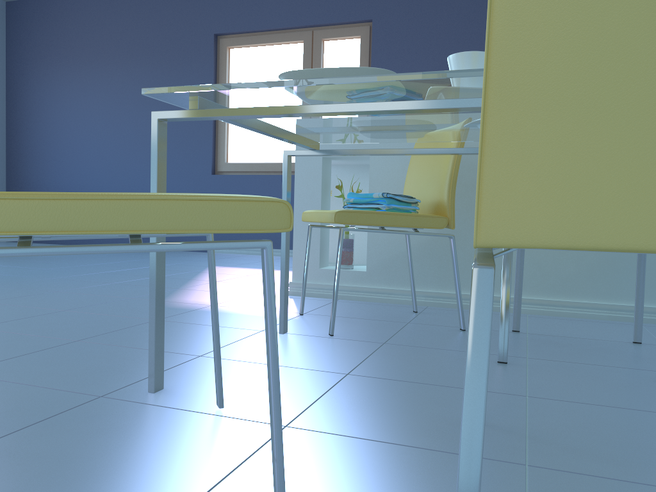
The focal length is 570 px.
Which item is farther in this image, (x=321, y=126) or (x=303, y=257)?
(x=303, y=257)

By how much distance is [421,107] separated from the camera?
93cm

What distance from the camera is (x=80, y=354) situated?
1.41m

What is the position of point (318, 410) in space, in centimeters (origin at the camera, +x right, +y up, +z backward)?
(-2, -31, -105)

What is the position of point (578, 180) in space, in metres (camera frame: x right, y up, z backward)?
(0.25, 0.06, -0.56)

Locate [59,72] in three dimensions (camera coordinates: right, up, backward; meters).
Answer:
(-2.70, 1.74, -5.71)

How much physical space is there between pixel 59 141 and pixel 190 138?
1540mm

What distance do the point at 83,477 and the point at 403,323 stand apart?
1323mm

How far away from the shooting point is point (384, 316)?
2091 millimetres

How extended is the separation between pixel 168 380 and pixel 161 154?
479 millimetres

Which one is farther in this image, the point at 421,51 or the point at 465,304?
the point at 421,51

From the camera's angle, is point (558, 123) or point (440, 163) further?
point (440, 163)

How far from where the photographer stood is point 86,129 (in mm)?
5629

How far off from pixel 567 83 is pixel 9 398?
1080 millimetres

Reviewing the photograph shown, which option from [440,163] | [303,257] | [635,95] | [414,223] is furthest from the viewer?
[303,257]

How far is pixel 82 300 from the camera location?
2.27 meters

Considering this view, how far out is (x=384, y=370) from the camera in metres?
1.34

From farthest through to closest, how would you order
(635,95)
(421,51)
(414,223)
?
(421,51)
(414,223)
(635,95)

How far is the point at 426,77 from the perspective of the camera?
890mm

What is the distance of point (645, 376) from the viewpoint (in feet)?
4.45

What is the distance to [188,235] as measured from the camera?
39.0 inches

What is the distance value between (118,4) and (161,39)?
2.01 feet

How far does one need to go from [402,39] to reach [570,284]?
300 cm
